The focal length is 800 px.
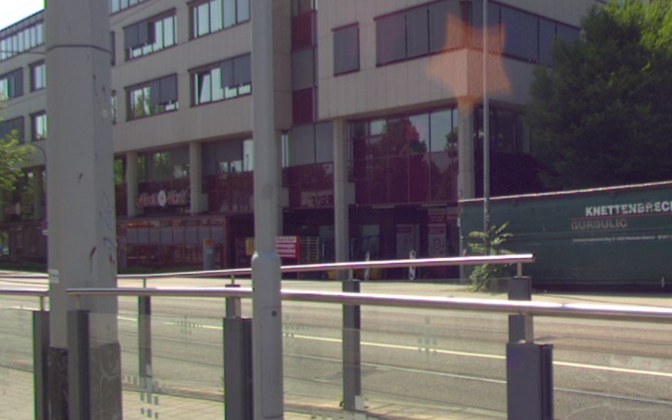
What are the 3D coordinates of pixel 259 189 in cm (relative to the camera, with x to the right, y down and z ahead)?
(-27, -7, 300)

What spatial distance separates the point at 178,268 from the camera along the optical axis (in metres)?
44.3

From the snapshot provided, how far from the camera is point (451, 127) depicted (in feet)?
120

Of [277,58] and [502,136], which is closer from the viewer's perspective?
[277,58]

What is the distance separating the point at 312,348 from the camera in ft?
35.9

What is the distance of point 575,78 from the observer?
1001 inches

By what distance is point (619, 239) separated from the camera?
1802 centimetres

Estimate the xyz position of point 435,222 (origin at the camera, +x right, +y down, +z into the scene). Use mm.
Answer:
(4953, 609, 39055)

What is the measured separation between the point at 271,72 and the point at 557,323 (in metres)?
12.2

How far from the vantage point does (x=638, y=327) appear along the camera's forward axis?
13067 mm

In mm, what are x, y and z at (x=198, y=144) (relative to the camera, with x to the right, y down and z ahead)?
(-7101, -3352, 44192)

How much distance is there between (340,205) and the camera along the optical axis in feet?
117

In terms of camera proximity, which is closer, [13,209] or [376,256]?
[376,256]

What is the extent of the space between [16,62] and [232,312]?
62685 mm

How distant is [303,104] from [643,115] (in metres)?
19.3

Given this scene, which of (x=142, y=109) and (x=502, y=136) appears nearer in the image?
(x=502, y=136)

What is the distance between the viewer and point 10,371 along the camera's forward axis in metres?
10.4

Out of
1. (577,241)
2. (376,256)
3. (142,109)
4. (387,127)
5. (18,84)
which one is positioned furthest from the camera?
(18,84)

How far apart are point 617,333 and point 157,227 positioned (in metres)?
36.4

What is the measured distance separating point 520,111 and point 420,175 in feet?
16.0

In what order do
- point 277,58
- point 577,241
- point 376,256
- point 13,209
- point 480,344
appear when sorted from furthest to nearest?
point 13,209
point 376,256
point 577,241
point 480,344
point 277,58

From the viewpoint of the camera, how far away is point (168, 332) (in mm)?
14037

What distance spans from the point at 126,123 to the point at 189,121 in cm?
764
